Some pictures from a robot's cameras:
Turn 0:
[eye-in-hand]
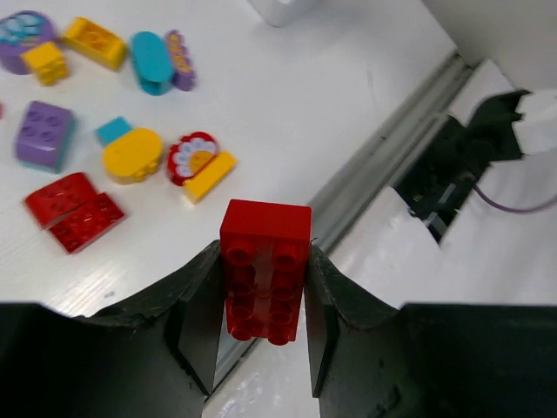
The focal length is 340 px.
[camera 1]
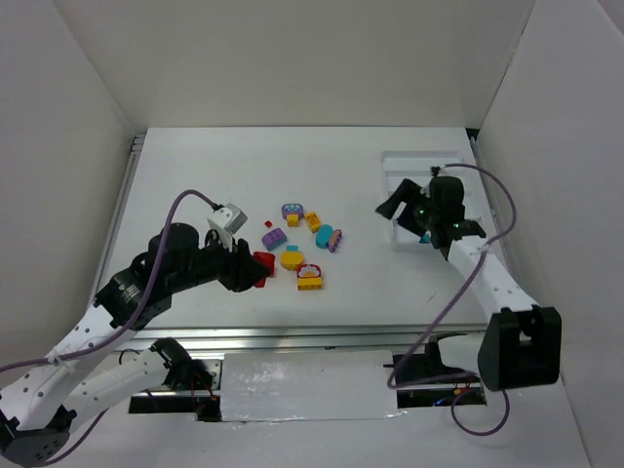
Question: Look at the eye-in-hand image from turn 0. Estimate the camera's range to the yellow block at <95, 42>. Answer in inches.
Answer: ~14.6 inches

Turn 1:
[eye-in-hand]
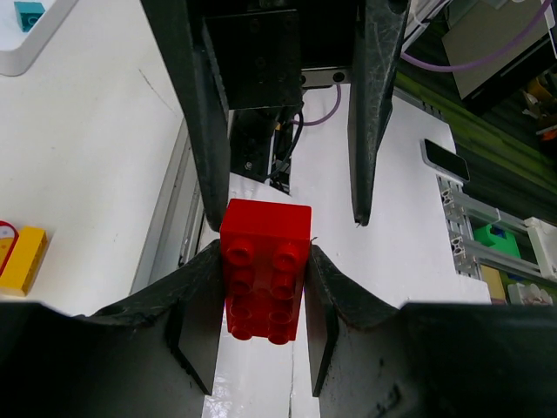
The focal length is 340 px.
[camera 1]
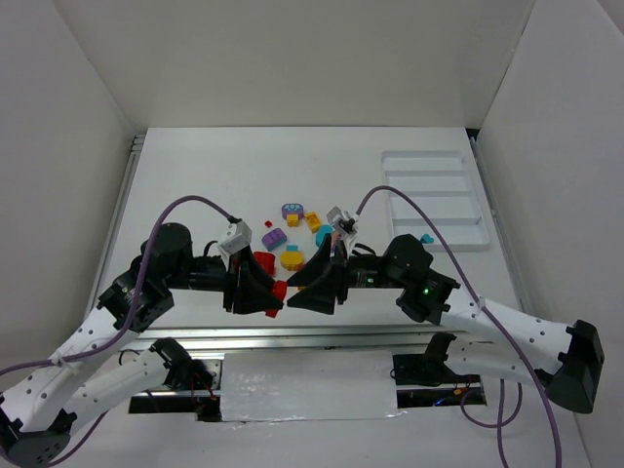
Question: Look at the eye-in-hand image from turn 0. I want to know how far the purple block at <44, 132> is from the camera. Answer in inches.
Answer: ~12.4 inches

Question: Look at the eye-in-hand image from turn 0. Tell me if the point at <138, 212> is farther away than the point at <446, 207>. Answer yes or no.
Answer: no

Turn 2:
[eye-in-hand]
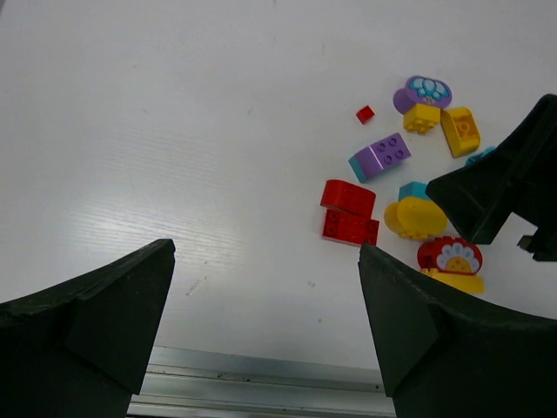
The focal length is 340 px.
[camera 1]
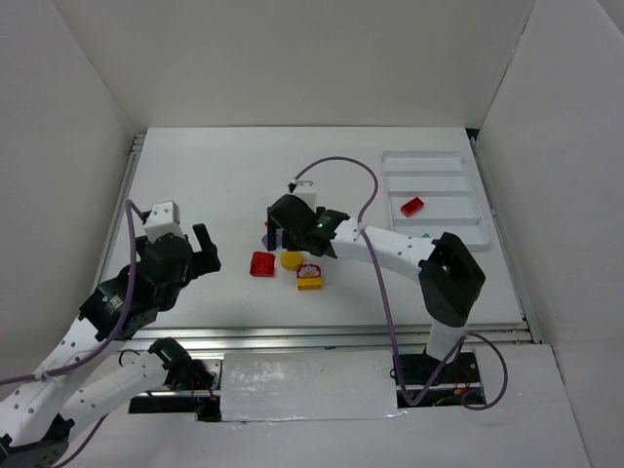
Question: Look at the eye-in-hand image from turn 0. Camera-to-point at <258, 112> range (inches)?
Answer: ~17.8 inches

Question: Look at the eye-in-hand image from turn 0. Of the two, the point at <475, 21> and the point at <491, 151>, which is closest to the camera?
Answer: the point at <491, 151>

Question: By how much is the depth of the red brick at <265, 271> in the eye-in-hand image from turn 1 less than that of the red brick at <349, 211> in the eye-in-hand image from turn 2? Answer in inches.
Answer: 11.0 inches

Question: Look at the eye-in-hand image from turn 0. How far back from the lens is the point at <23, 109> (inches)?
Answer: ~13.7 inches

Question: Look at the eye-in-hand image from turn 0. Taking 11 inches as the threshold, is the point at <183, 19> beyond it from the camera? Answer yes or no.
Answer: yes

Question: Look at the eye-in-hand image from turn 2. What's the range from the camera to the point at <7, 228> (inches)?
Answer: ~13.2 inches

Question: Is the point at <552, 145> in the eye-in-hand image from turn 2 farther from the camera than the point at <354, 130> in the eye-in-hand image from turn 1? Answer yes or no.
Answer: yes

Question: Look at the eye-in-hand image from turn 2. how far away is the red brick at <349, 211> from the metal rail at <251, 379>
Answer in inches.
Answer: ~8.2 inches

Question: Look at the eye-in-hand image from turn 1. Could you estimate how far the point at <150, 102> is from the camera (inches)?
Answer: ~20.4 inches

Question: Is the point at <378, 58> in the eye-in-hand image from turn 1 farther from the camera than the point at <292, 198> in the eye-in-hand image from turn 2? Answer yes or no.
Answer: no

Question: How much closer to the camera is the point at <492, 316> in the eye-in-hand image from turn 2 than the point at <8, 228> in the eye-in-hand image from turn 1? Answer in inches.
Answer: 10.4 inches

